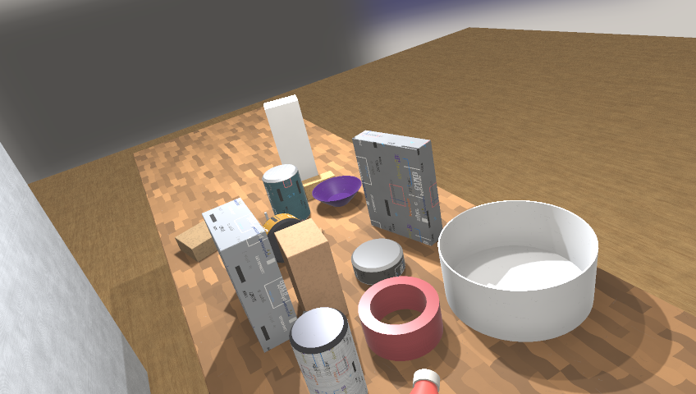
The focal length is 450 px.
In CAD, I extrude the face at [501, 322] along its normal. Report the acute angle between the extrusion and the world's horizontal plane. Roughly 1°.
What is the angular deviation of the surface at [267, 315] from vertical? Roughly 0°.
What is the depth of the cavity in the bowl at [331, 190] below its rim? Roughly 2.8cm.
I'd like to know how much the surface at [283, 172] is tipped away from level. Roughly 1°.
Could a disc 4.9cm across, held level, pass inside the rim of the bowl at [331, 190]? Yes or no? Yes.
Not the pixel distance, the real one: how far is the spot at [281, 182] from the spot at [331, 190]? Roughly 14.8cm.
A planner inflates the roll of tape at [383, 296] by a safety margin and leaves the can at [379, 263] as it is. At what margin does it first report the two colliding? Roughly 4.2cm.
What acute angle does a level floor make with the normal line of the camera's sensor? Roughly 29°.
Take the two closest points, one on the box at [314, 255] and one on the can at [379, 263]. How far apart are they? Roughly 4.1cm.
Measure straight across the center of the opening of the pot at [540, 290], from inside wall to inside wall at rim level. Roughly 19.5cm.
